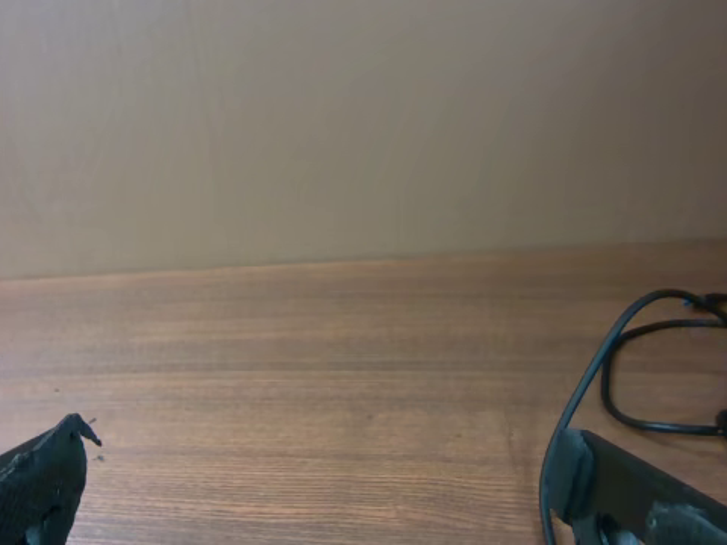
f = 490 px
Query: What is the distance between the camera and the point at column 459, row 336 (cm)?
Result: 46.4 centimetres.
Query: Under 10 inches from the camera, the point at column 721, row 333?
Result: No.
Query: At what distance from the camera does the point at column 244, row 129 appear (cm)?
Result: 57.4 centimetres.
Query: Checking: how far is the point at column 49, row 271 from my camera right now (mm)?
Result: 671 millimetres.
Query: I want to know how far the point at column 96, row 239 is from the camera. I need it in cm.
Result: 64.6 centimetres.
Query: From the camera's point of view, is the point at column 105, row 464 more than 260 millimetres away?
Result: Yes.
